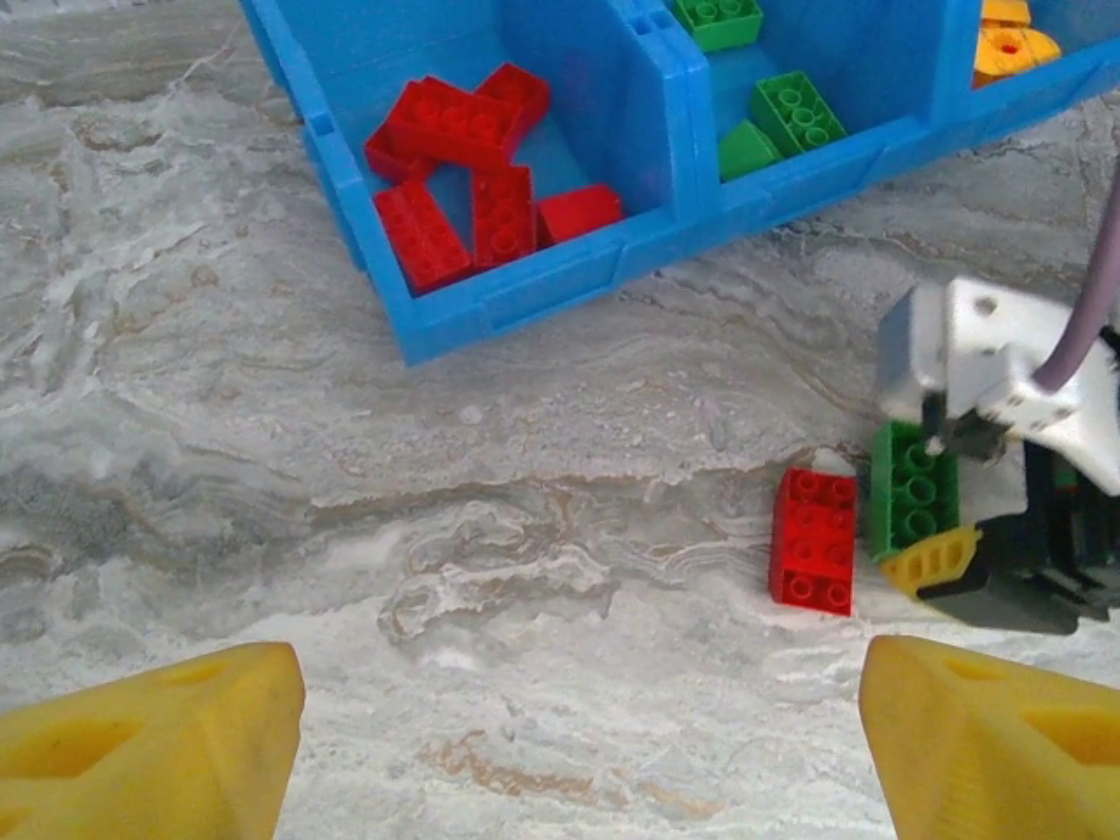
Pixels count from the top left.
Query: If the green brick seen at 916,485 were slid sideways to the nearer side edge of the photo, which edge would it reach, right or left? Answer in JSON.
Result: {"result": "right"}
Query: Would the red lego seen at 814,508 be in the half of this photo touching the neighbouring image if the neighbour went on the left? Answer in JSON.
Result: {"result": "no"}
